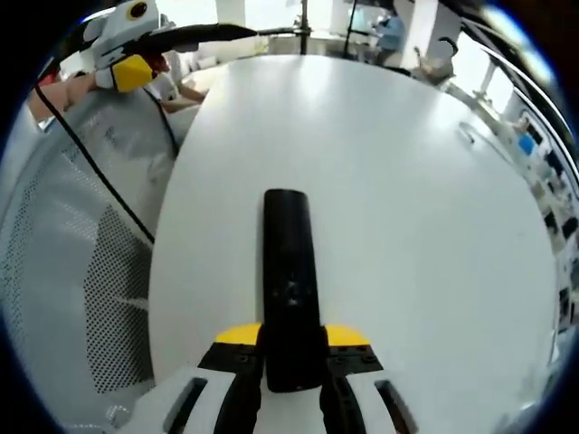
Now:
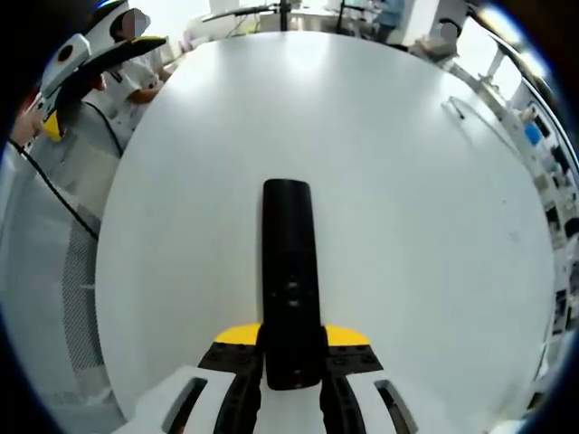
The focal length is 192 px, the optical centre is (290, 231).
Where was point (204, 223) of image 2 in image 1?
[321, 224]
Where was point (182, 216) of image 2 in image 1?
hidden
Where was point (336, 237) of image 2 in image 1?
[424, 236]
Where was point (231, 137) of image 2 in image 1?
[320, 149]
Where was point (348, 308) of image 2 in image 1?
[440, 290]
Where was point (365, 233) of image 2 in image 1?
[438, 234]
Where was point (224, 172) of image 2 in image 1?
[326, 179]
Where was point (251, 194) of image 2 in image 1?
[358, 201]
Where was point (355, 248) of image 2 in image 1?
[436, 244]
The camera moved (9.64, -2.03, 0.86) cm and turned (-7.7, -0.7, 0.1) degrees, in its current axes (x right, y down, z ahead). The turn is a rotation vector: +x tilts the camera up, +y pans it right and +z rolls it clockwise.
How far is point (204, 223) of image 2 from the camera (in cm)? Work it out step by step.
Same point in image 1: (321, 224)
Lens distortion: too large to triangulate
Depth by eye ~ 14.5 cm
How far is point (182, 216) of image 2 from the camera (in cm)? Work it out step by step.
Same point in image 1: hidden, so can't triangulate
Depth by eye ~ 14.7 cm
